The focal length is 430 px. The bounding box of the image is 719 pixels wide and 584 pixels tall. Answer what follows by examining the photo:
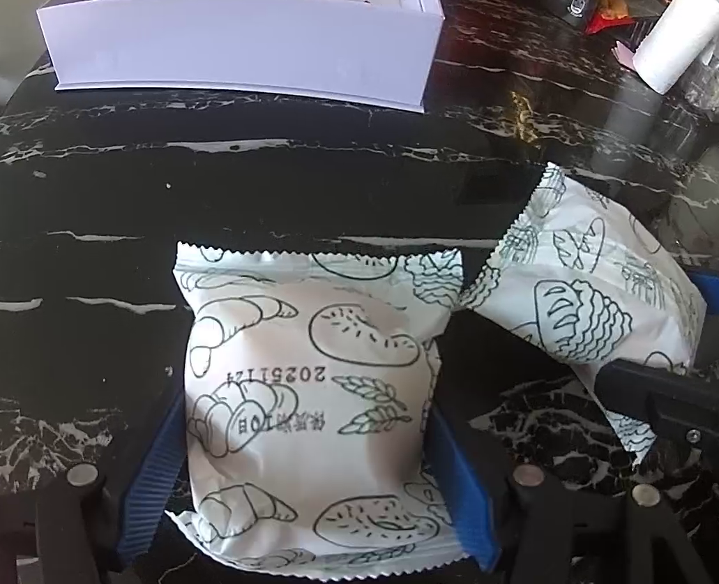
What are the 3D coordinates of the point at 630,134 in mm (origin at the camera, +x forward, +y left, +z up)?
(263, -211, 115)

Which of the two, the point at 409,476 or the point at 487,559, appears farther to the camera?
the point at 409,476

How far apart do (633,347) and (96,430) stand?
6.88 inches

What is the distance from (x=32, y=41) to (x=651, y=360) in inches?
34.57

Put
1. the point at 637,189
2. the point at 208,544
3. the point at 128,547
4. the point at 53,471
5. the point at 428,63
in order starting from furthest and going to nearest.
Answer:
the point at 637,189 > the point at 428,63 > the point at 53,471 > the point at 208,544 > the point at 128,547

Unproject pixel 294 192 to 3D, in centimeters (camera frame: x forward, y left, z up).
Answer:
(17.9, 2.7, 4.3)

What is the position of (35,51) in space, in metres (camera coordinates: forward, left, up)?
(0.503, 0.560, 0.427)

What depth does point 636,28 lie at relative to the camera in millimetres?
329

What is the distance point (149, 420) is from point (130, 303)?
67 millimetres

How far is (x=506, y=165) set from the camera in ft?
0.69

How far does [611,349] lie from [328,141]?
0.15 metres

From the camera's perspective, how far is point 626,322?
0.12m

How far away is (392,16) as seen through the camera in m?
0.17

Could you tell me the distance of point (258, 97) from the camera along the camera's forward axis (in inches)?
8.23

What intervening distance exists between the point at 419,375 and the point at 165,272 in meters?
0.10

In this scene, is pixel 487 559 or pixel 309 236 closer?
pixel 487 559

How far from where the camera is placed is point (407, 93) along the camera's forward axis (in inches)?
8.29

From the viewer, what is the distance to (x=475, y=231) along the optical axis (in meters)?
0.18

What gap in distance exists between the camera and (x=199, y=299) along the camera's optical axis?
0.11 meters

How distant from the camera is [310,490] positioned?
3.23 inches

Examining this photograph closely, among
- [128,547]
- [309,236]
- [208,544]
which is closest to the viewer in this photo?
[128,547]

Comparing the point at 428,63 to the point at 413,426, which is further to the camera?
the point at 428,63

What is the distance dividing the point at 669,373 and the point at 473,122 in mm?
174
